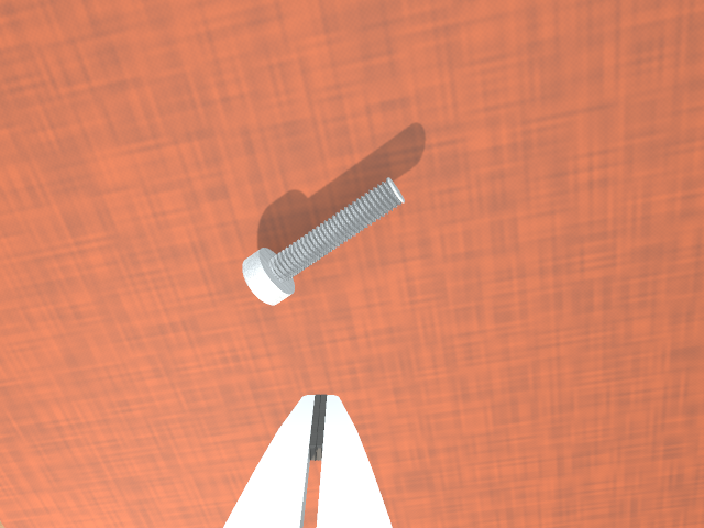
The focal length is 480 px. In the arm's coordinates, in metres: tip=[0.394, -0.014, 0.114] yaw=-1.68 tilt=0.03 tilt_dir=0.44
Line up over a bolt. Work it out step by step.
Bolt: pixel (316, 244)
Spot straight below the gripper: (339, 250)
Error right in the picture ≈ -0.011 m
Error up in the picture ≈ 0.012 m
Picture right, in the arm's axes = (cos(yaw), sin(yaw)) = (cos(-1.68), sin(-1.68)) = (-0.109, -0.994)
Picture up, in the arm's axes = (-sin(yaw), cos(yaw)) = (0.994, -0.109)
Move = error right × picture right + error up × picture up = -0.011 × (-0.109, -0.994) + 0.012 × (0.994, -0.109) = (0.013, 0.010) m
Target = tip + move = (0.394, -0.014) + (0.013, 0.010) = (0.407, -0.004) m
Length of the move = √(0.013² + 0.010²) = 0.016 m
Lined up already (within 0.02 m)? 0.016 < 0.02, so yes
